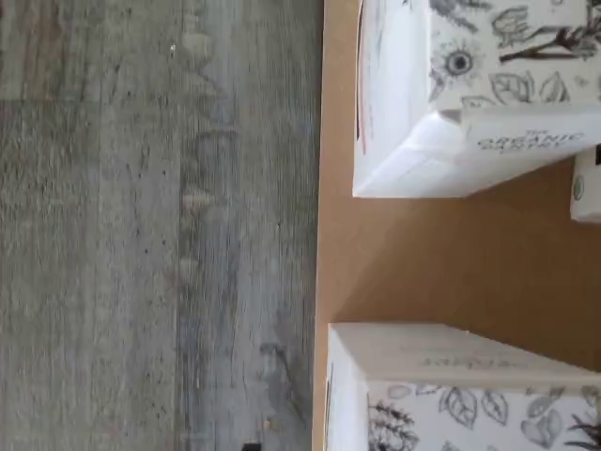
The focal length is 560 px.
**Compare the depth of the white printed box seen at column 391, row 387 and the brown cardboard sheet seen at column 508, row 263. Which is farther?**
the brown cardboard sheet

